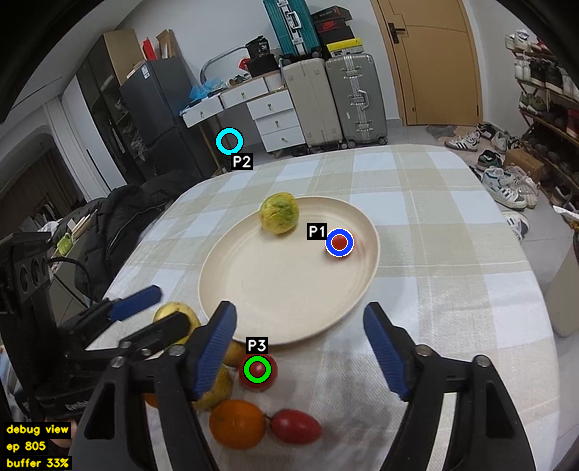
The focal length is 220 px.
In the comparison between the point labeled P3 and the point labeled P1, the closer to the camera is the point labeled P3.
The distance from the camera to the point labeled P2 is 2.109 m.
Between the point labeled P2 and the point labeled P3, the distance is 2.449 m.
